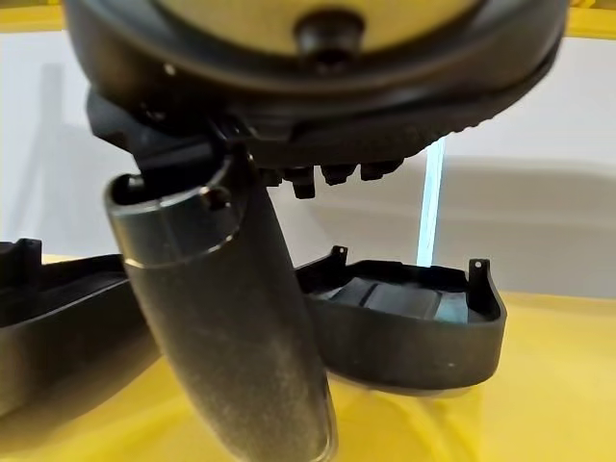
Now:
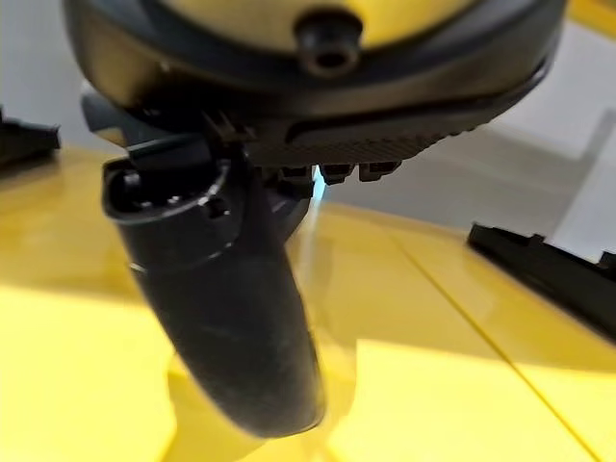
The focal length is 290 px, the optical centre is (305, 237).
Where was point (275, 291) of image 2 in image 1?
on the gripper
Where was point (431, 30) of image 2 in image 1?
on the gripper
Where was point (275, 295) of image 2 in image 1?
on the gripper
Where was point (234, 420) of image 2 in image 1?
on the gripper
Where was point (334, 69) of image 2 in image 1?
on the gripper
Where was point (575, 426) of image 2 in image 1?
out of view
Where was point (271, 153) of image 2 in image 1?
on the gripper
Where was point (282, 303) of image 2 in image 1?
on the gripper
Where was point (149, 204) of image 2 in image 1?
on the gripper
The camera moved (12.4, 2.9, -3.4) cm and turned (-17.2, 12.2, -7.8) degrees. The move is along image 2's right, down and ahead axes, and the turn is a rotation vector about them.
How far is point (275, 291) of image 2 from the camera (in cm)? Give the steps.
Match in image 1: it moves with the camera, so can't triangulate
Depth by eye ≈ 6.0 cm
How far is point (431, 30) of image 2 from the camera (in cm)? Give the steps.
Match in image 1: it moves with the camera, so can't triangulate
Depth by eye ≈ 4.2 cm
